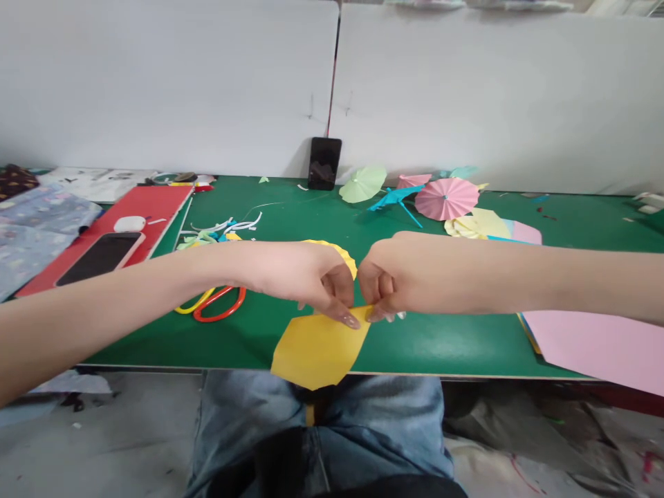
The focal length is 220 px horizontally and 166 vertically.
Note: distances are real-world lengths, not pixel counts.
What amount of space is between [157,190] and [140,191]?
0.041 meters

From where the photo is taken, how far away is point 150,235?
1.303 ft

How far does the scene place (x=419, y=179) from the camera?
0.546 metres

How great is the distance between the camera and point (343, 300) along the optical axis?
0.585ft

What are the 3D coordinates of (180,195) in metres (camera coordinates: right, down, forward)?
(-0.379, -0.179, 0.515)

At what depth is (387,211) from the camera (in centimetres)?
57.4

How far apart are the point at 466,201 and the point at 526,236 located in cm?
16.9

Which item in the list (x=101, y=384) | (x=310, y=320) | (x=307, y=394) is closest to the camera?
(x=310, y=320)

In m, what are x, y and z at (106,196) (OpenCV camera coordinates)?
(-0.567, -0.177, 0.500)

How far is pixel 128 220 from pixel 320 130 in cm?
48.9

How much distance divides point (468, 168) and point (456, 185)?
7.6 cm

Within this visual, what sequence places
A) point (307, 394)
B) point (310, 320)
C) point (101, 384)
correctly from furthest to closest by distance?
1. point (101, 384)
2. point (307, 394)
3. point (310, 320)

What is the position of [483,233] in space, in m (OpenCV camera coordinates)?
(0.337, -0.047, 0.520)

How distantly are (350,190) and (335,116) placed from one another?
21.0cm

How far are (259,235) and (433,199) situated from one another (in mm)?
416

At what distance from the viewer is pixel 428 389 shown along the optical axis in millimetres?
397

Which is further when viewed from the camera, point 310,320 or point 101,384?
point 101,384

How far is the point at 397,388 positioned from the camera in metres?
0.388

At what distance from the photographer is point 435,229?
20.65 inches

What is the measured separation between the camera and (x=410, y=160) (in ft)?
2.031

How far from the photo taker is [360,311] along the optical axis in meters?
0.180
